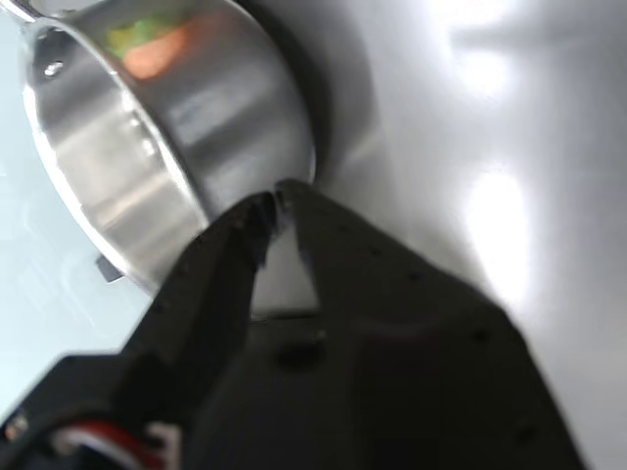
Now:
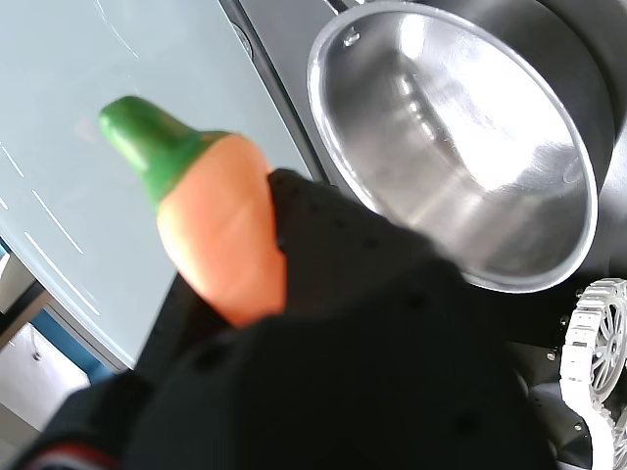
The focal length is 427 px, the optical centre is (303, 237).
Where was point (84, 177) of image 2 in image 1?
out of view
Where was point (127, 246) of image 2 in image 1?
out of view
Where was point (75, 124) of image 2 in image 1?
out of view
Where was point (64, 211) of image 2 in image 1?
out of view
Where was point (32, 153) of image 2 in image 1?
out of view
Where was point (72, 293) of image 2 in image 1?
out of view
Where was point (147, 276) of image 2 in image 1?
out of view
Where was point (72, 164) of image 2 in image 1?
out of view
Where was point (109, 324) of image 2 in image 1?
out of view
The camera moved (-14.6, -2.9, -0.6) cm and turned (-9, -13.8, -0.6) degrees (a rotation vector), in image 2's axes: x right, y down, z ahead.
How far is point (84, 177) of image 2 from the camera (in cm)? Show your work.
In image 1: out of view, so can't triangulate
Depth by eye ≈ 42.1 cm
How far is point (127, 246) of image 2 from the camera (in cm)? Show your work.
In image 1: out of view, so can't triangulate
Depth by eye ≈ 47.4 cm
